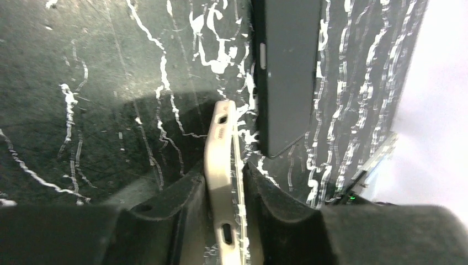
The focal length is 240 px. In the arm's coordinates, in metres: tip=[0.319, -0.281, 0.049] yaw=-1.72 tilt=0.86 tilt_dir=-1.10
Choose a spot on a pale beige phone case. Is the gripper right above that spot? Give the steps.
Pale beige phone case: at (223, 128)
Going straight down, the gripper lands at: (196, 146)
Error right in the picture ≈ -0.005 m (as if seen from straight overhead; perspective puts the point's pixel right of the landing spot)
Error up in the picture ≈ 0.027 m
Picture right, in the arm's axes = (cos(yaw), sin(yaw)) = (cos(-1.72), sin(-1.72)) = (-0.149, -0.989)
Picture up, in the arm's axes = (-sin(yaw), cos(yaw)) = (0.989, -0.149)
Move = error right × picture right + error up × picture up = -0.005 × (-0.149, -0.989) + 0.027 × (0.989, -0.149) = (0.027, 0.001) m
Goal = tip + move = (0.319, -0.281) + (0.027, 0.001) = (0.346, -0.280) m
Length of the move = √(0.027² + 0.001²) = 0.027 m
Lined up (within 0.02 m)? 0.027 ≥ 0.02, so no
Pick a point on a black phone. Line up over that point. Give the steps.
Black phone: at (286, 19)
Going straight down, the gripper lands at: (196, 146)
Error right in the picture ≈ 0.079 m
Error up in the picture ≈ 0.083 m
Picture right, in the arm's axes = (cos(yaw), sin(yaw)) = (cos(-1.72), sin(-1.72)) = (-0.149, -0.989)
Picture up, in the arm's axes = (-sin(yaw), cos(yaw)) = (0.989, -0.149)
Move = error right × picture right + error up × picture up = 0.079 × (-0.149, -0.989) + 0.083 × (0.989, -0.149) = (0.070, -0.090) m
Goal = tip + move = (0.319, -0.281) + (0.070, -0.090) = (0.389, -0.371) m
Length of the move = √(0.070² + (-0.090)²) = 0.114 m
Lined up to begin with (within 0.02 m)? 0.114 ≥ 0.02, so no
